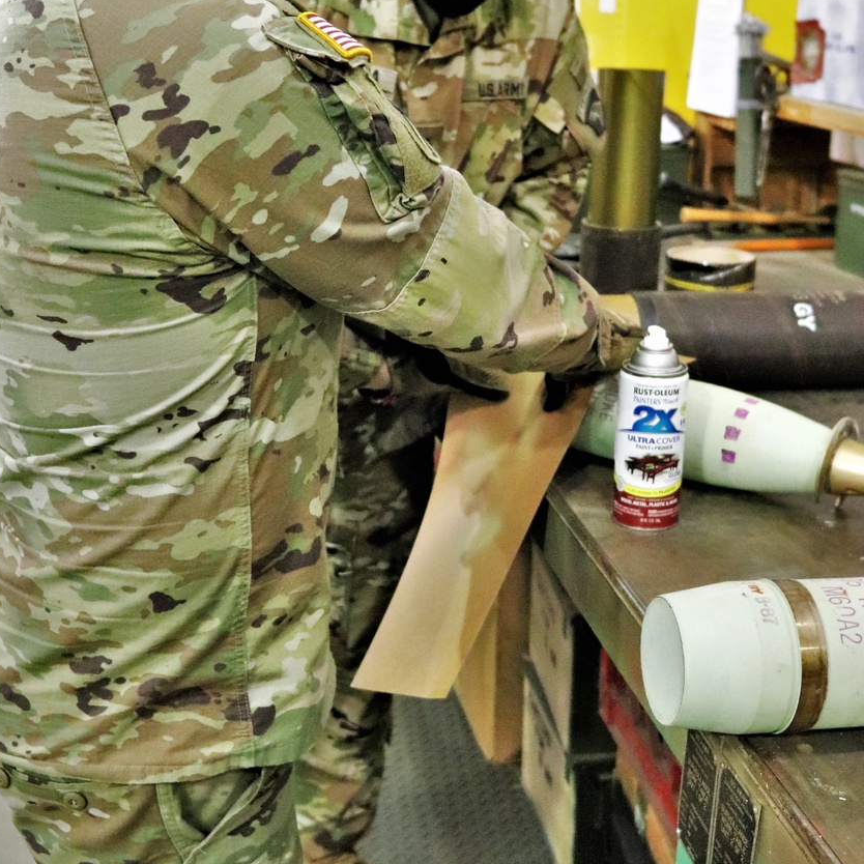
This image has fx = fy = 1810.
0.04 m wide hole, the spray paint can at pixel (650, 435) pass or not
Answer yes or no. No.
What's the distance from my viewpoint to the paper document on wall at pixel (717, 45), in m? 3.62 m.
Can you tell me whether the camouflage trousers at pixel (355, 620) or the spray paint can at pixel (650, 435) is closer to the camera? The spray paint can.
